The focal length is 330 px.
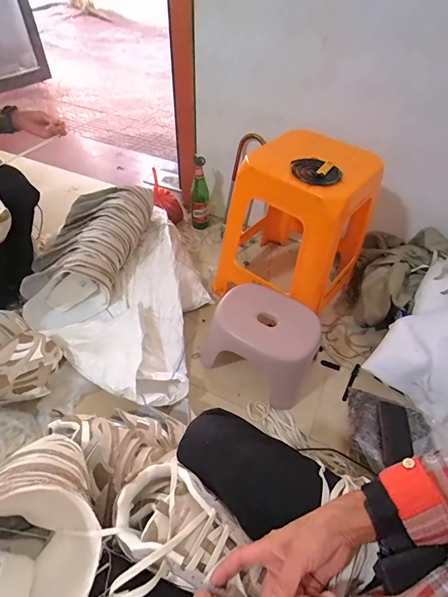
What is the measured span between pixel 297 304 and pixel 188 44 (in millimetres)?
882

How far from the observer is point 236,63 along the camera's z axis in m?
1.041

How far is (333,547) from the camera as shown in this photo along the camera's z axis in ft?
1.139

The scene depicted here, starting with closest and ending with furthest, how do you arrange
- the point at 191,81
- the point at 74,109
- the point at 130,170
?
1. the point at 191,81
2. the point at 130,170
3. the point at 74,109

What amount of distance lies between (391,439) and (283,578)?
0.587 meters

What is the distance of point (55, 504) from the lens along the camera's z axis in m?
0.381

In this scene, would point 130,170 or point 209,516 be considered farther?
point 130,170

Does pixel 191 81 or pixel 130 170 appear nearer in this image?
pixel 191 81

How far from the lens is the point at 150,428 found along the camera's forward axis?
0.723m

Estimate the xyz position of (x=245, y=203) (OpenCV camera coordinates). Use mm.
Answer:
(60, -259, 897)

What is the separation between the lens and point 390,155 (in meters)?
1.141

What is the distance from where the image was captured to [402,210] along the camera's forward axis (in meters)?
1.454

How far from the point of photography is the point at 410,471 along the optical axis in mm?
362

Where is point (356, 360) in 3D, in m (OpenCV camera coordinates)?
(0.415, 0.196, 1.035)

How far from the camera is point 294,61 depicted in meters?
1.040

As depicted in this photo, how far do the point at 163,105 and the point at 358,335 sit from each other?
2092 mm

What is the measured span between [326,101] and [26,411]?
4.118 feet

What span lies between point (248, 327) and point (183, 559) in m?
0.548

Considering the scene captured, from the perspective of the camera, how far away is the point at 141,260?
44.50 inches

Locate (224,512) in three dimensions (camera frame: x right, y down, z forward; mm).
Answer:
(0, 264, 406)

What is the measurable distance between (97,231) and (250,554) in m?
0.885

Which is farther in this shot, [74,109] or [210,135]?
[74,109]

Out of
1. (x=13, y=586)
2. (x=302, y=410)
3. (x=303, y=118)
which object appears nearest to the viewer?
(x=13, y=586)
